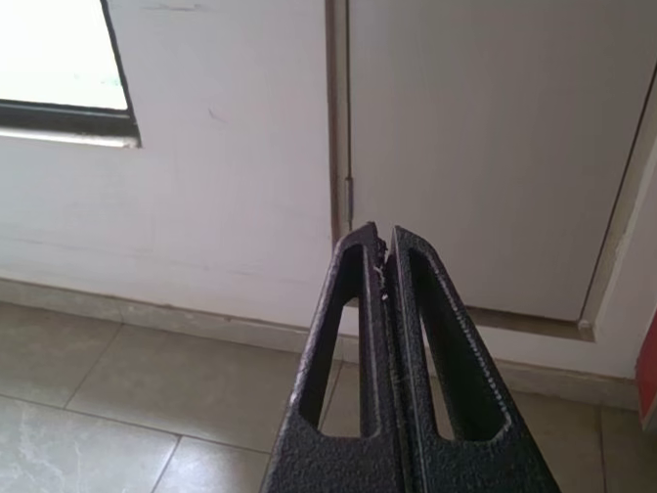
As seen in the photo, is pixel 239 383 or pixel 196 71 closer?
pixel 196 71

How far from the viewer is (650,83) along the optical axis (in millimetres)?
1022

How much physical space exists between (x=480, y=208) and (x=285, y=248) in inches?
16.64

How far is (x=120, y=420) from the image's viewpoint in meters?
1.43

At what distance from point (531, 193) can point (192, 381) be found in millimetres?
882

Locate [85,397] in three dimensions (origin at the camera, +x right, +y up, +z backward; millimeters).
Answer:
(-574, -356, -1486)

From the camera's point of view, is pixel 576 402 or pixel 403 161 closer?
pixel 403 161

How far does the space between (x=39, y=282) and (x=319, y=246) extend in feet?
2.70

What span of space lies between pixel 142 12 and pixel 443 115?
56.4 centimetres

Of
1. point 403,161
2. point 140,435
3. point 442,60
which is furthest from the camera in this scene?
point 140,435

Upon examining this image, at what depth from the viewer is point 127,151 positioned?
1339 mm

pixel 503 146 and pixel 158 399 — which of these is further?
pixel 158 399

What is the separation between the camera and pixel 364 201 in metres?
1.30

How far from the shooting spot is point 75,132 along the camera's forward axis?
1371 millimetres

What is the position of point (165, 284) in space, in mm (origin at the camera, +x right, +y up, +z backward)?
(-400, -92, -1562)

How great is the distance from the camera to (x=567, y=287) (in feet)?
4.26

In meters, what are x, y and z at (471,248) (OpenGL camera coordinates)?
(0.293, -0.004, -1.300)

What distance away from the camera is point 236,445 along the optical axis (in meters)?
1.37

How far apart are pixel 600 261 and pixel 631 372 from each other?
11.22 inches

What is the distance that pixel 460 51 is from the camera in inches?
42.00

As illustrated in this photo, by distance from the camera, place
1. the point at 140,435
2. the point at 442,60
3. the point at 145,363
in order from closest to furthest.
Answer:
the point at 442,60 < the point at 140,435 < the point at 145,363

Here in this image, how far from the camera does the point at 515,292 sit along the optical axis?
134.2 cm

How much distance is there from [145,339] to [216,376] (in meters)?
0.24
